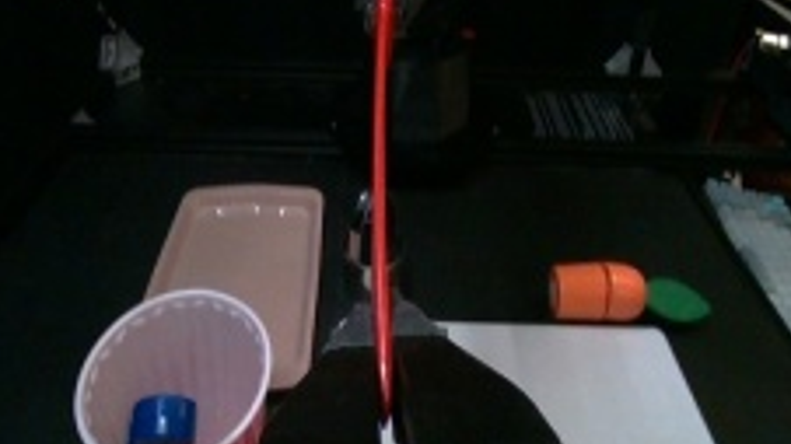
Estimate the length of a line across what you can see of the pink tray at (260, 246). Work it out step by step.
True size: about 13.8 cm
Opposite edges: (156, 275), (316, 291)
Size in the image = sqrt((316 - 156)^2 + (291 - 275)^2) = 161 px
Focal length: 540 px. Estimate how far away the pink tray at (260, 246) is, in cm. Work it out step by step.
Distance = focal length * true size / size in the image = 540 * 13.8 / 161 = 46.3 cm
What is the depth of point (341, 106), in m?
0.622
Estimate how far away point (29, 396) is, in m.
0.384
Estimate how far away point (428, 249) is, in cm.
49.1
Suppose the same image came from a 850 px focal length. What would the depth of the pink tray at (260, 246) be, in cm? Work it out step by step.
Distance = focal length * true size / size in the image = 850 * 13.8 / 161 = 72.9 cm
